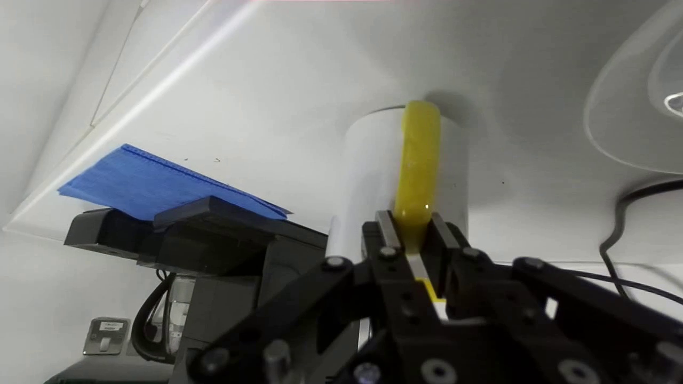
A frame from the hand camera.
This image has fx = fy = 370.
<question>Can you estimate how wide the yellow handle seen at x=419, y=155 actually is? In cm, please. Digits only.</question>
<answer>1.6</answer>
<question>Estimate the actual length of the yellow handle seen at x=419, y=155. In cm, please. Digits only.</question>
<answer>7.2</answer>
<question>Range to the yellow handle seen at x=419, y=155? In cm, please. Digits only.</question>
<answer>16.0</answer>
